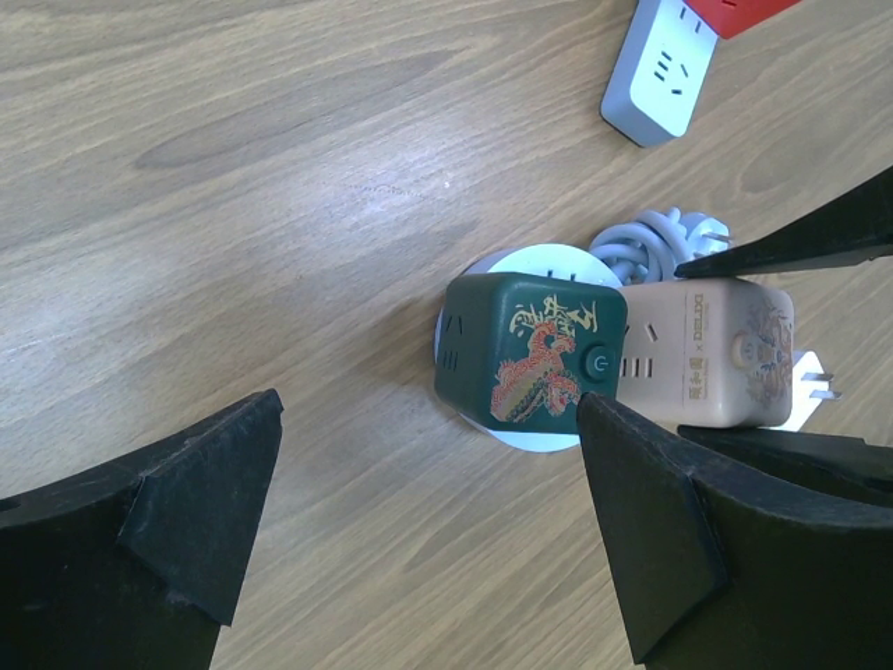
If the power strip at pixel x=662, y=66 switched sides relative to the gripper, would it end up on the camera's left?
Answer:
yes
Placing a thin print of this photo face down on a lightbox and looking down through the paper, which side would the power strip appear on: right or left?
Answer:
left
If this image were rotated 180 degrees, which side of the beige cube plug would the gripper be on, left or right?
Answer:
right
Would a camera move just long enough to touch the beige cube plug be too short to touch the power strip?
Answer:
yes
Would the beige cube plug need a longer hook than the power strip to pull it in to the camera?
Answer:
no
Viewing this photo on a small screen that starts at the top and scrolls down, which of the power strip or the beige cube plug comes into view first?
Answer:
the power strip
